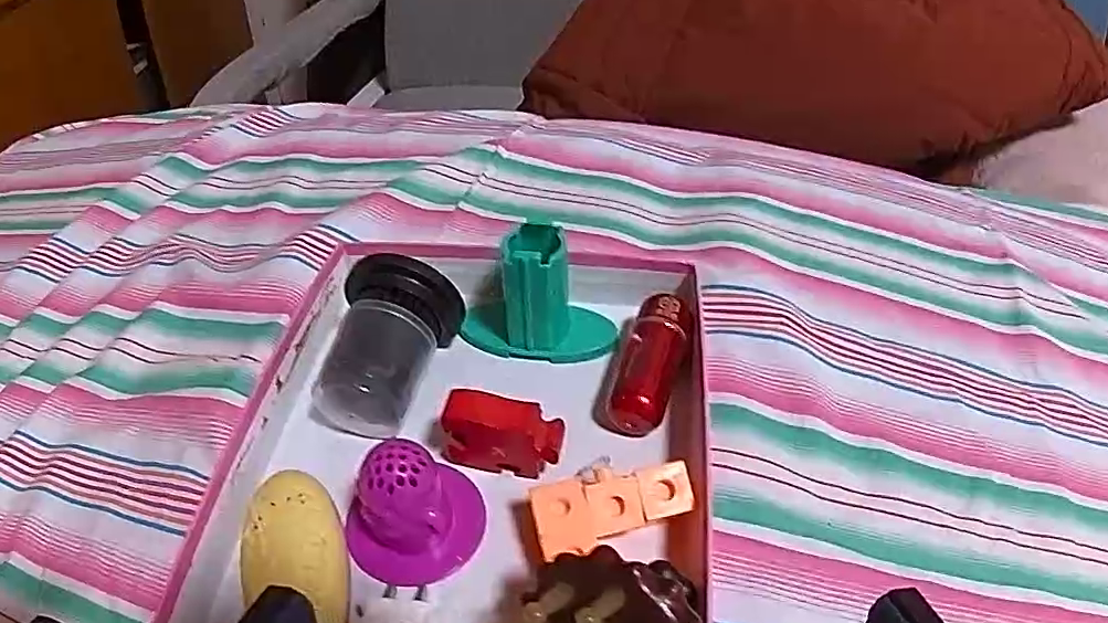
> To fix the centring error on the brown cushion near (816, 41), should the camera be rotated right or left? Return JSON.
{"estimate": "right"}
> Suppose each object is pasted where the other one was. Is the orange cube strip near (610, 500) now to the right or left of the purple dome near (413, 505)? Return JSON.
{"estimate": "left"}
> After img = np.fliplr(img), which side of the red cylinder near (649, 357) is the purple dome near (413, 505) on, right or left? Return JSON.
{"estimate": "right"}
